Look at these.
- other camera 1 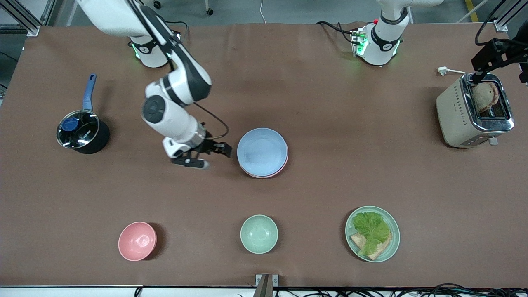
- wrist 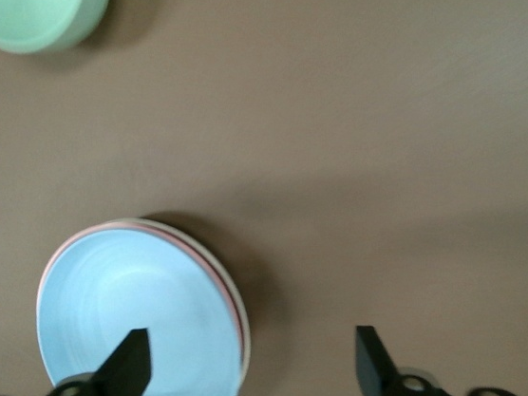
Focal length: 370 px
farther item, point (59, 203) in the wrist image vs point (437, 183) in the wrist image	point (59, 203) in the wrist image
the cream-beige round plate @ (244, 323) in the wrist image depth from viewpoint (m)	0.300
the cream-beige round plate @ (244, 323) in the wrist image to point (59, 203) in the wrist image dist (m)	0.220
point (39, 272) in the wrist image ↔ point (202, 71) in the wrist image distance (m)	0.269
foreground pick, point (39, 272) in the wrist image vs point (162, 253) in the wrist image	point (162, 253) in the wrist image
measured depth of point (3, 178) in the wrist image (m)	0.383
